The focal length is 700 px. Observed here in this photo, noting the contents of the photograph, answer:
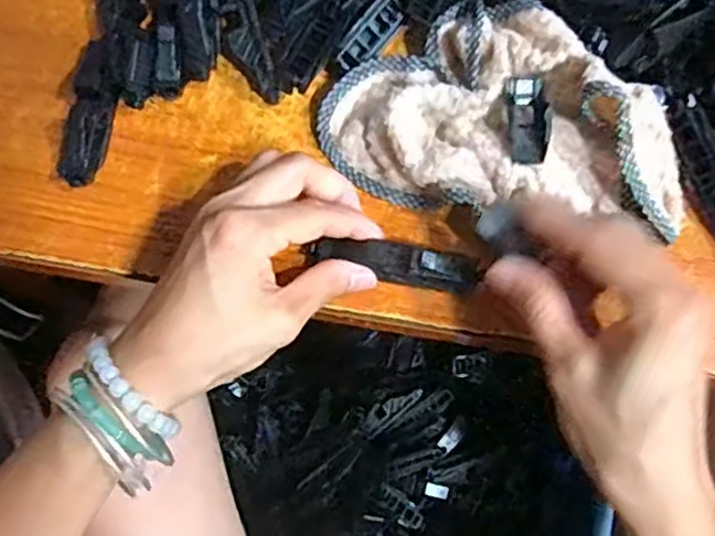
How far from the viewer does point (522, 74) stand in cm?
33.2

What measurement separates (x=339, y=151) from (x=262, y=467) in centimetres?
36.3

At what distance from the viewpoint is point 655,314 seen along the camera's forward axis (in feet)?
0.82

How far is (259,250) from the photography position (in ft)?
0.94

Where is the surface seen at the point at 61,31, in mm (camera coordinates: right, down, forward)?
(-156, -124, 368)

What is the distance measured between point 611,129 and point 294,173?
144 mm

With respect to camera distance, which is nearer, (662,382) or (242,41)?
(662,382)

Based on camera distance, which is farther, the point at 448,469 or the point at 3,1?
the point at 448,469

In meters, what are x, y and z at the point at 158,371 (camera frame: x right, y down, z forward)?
(-0.081, 0.042, 0.283)

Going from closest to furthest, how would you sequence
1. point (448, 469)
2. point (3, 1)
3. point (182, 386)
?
point (182, 386), point (3, 1), point (448, 469)

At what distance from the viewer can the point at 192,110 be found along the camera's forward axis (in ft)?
1.18

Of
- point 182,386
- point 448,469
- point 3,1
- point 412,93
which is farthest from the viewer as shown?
point 448,469

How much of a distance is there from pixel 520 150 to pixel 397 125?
0.06m

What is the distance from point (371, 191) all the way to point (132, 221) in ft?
0.39

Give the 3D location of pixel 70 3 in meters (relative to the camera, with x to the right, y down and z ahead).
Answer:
(-0.152, -0.140, 0.372)

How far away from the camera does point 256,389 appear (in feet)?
2.19

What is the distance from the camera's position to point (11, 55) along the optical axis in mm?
367

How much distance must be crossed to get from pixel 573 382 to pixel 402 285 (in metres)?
0.10

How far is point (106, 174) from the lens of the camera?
0.35 metres

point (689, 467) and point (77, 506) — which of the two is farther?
point (77, 506)

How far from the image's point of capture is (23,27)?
1.212ft

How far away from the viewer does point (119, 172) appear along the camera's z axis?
0.35 meters

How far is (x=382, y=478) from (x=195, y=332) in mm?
373
